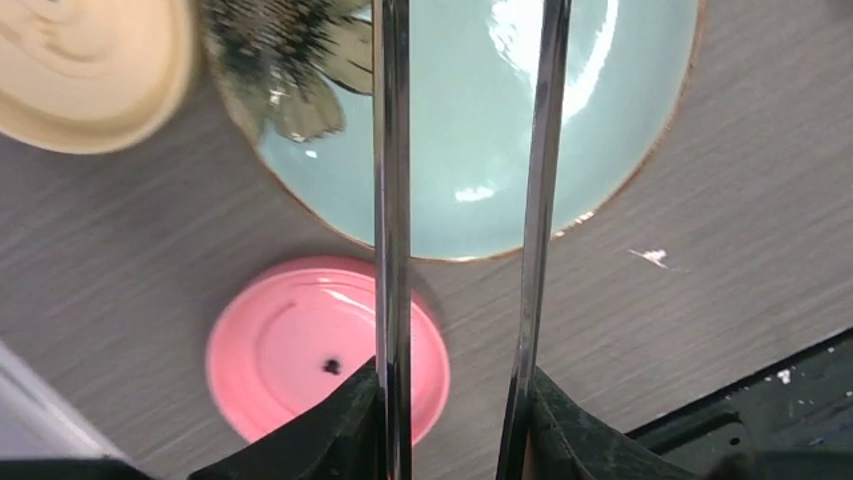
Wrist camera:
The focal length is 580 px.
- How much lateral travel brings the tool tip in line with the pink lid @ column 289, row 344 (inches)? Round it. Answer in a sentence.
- For the fingers to line up with the pink lid @ column 289, row 344, the hand should shift 3 inches left.
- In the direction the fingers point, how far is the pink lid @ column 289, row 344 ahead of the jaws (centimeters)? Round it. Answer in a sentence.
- The remaining forward travel before the fingers are even with the pink lid @ column 289, row 344 is 10 centimeters.
